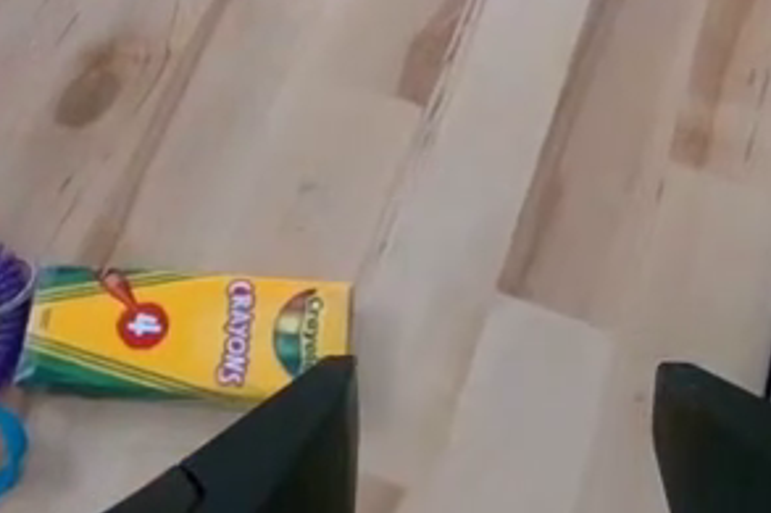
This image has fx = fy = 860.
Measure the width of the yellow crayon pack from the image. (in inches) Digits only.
1.5
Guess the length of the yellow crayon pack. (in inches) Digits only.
3.8
